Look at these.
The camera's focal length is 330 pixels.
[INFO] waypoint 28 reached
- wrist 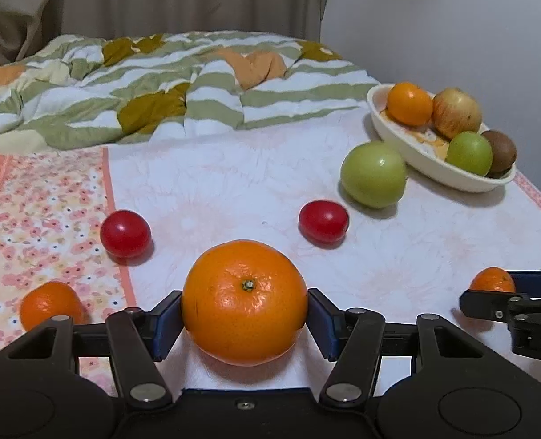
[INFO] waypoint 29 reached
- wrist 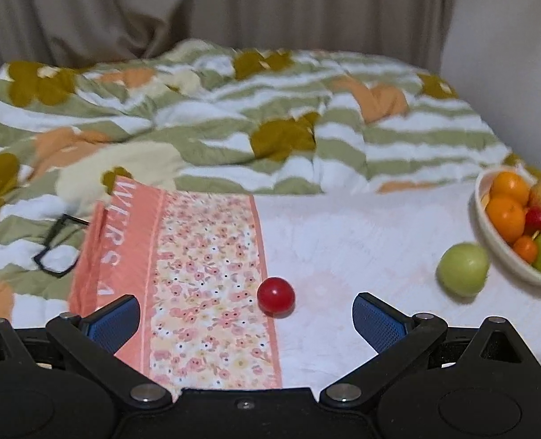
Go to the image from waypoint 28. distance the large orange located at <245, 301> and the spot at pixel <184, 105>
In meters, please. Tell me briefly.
approx 0.601 metres
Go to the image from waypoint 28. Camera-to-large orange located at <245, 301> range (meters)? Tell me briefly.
About 0.124 metres from the camera.
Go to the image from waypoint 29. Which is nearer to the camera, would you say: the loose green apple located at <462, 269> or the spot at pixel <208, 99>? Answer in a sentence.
The closer one is the loose green apple located at <462, 269>.
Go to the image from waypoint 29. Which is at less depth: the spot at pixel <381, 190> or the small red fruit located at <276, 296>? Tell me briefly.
The small red fruit located at <276, 296>, I think.
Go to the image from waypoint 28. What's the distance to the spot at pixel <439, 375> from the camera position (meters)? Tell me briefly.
0.063 metres, roughly.
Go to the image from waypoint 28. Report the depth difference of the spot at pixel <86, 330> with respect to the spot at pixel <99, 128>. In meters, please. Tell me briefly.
Roughly -0.490 metres.
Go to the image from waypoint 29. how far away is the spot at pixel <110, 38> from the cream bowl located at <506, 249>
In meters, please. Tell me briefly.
Best guess: 1.331 metres.
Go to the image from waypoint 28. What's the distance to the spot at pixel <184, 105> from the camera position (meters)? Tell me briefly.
It's about 0.638 metres away.
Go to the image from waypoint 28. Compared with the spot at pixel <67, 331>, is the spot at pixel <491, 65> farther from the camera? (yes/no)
yes
